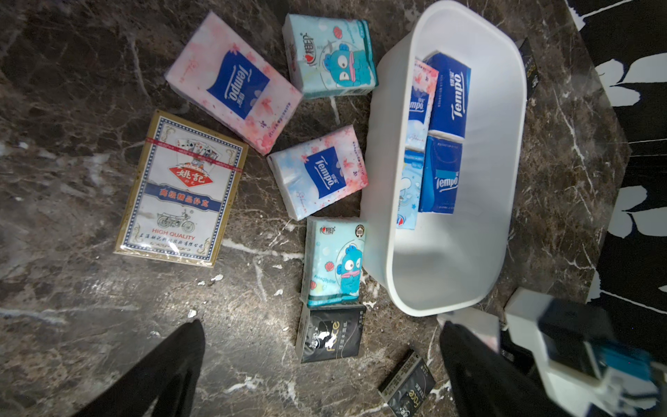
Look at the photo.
> Could you tell me how far to the left or right the white storage box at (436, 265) is from the fingers?
(A) left: 5.1 inches
(B) right: 5.1 inches
B
> from the fingertips, is the teal pack at (327, 45) under 15 inches away
(A) No
(B) Yes
B
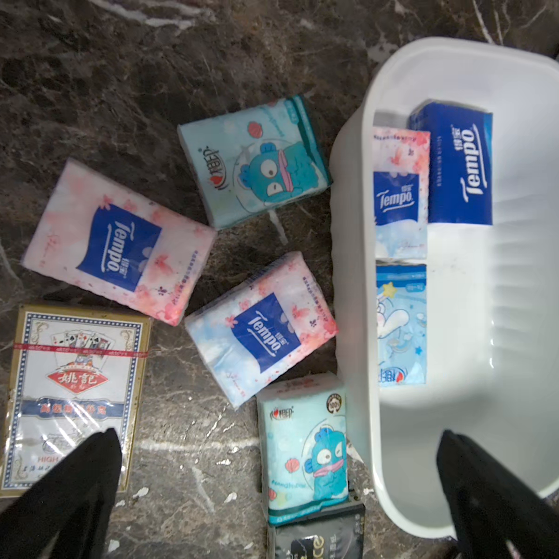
> Could you tell me how far to the left or right the teal pack at (252, 150) is from the fingers?
Left: 0.7 inches.
> from the fingertips, is the blue pack at (401, 280) under 11 inches away
(A) No
(B) Yes
B
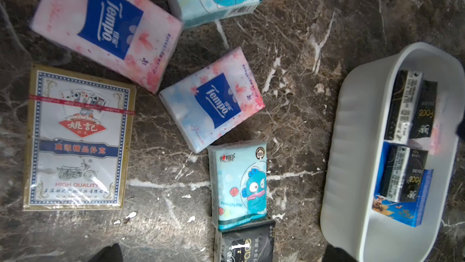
> Could you tell me how far to the left or right the large pink Tempo pack at (93, 15) is from the fingers?
(A) left: 3.2 inches
(B) right: 3.2 inches
A
> from the fingertips, is the blue pack at (237, 160) under 2 inches away
(A) No
(B) Yes
A
